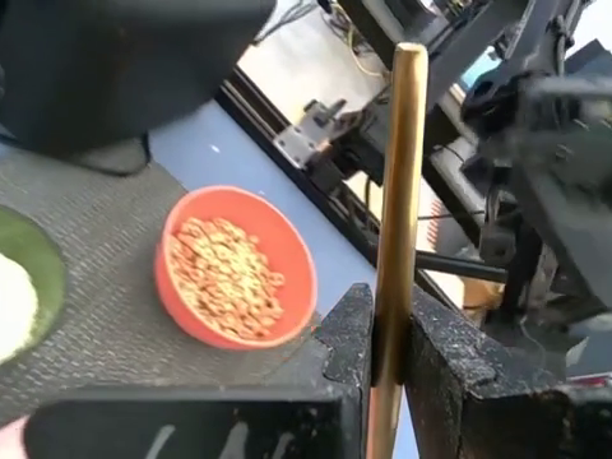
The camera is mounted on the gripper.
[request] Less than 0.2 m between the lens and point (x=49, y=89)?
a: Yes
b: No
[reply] b: No
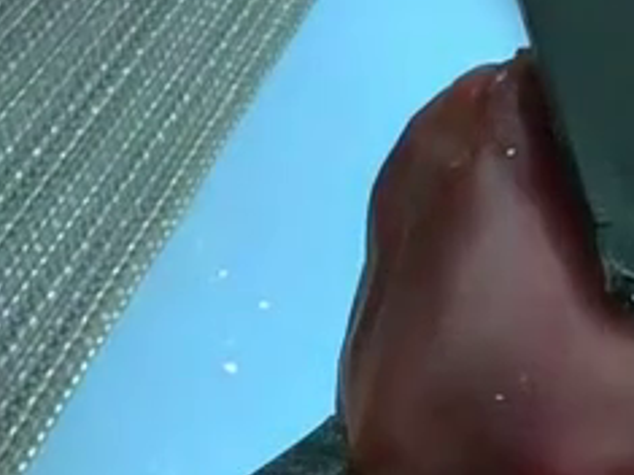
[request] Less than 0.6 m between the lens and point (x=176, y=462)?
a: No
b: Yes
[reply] b: Yes
